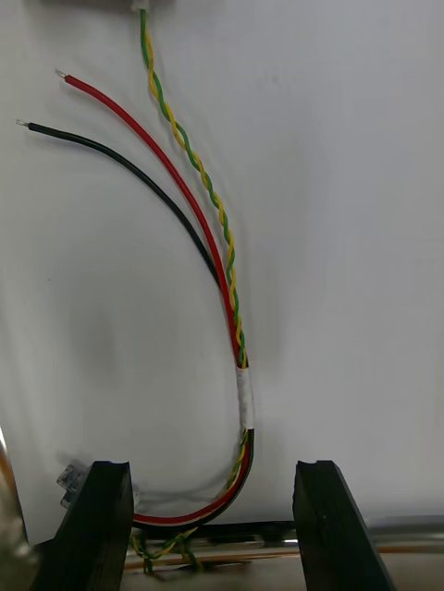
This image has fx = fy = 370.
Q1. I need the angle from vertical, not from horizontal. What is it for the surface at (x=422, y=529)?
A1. 28°

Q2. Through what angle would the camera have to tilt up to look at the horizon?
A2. 71°

